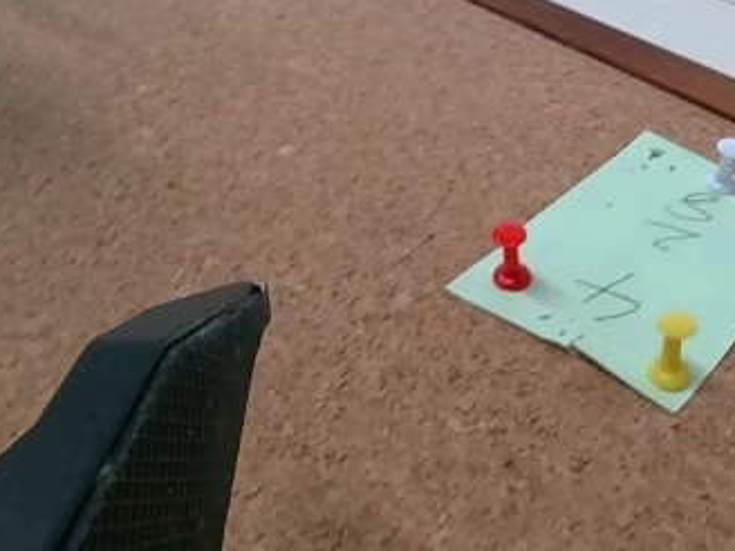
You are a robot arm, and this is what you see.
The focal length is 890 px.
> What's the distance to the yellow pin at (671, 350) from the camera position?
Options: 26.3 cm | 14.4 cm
14.4 cm
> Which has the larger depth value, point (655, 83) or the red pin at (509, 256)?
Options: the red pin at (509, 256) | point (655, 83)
point (655, 83)
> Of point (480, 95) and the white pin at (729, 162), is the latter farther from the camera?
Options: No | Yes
No
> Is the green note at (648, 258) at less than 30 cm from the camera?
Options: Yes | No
Yes
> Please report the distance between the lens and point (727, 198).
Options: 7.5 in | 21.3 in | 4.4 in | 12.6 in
7.5 in
